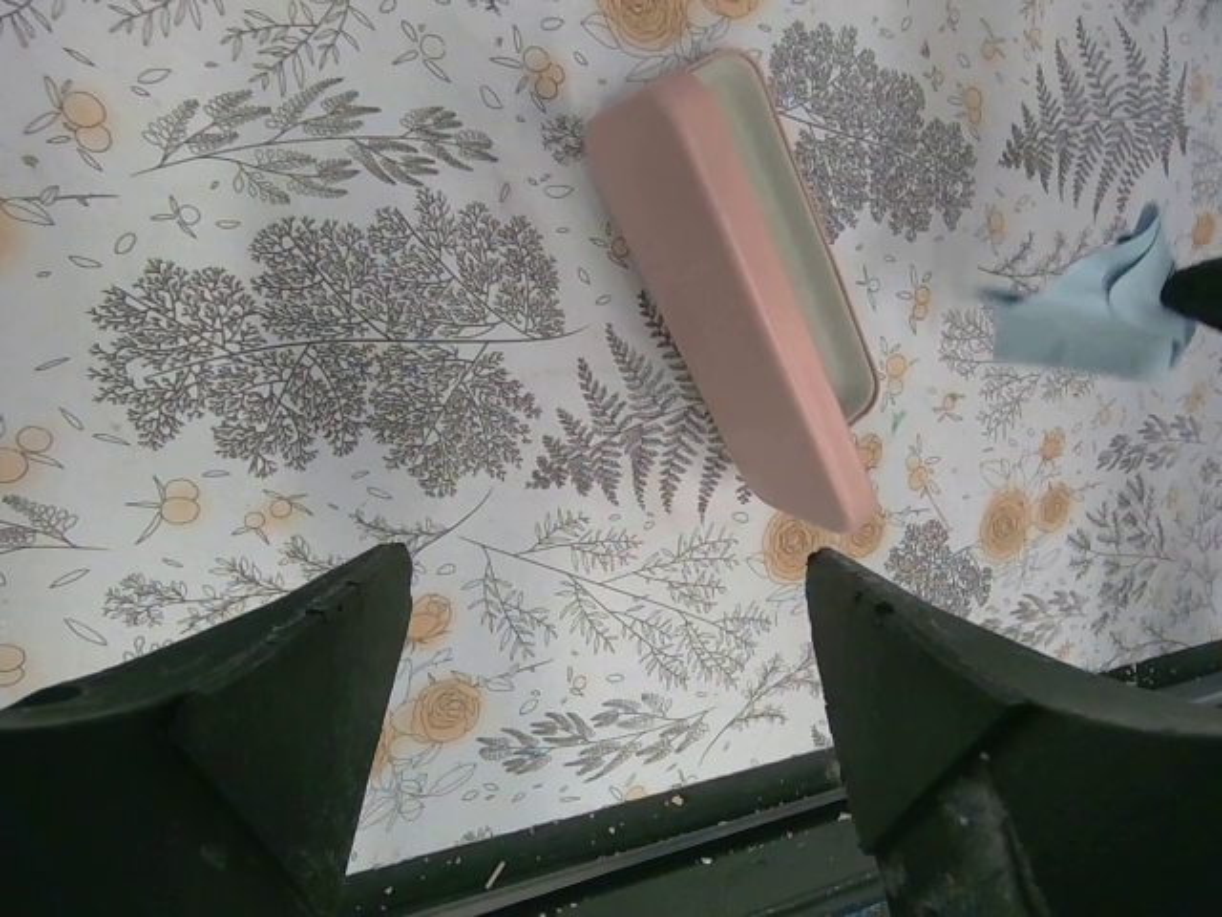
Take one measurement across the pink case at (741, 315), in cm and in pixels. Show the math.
Physical span ~ 15.6 cm
Edge pixels: (634, 94), (844, 529)
Span in the image = sqrt((844 - 634)**2 + (529 - 94)**2) = 483 px
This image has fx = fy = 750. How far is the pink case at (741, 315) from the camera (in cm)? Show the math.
Depth = focal length * physical span / span in the image = 750 * 15.6 / 483 = 24.2 cm
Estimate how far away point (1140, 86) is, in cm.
40.4
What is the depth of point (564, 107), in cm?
27.2
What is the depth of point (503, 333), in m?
0.276
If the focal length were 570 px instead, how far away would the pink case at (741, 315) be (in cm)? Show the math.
Depth = focal length * physical span / span in the image = 570 * 15.6 / 483 = 18.4 cm
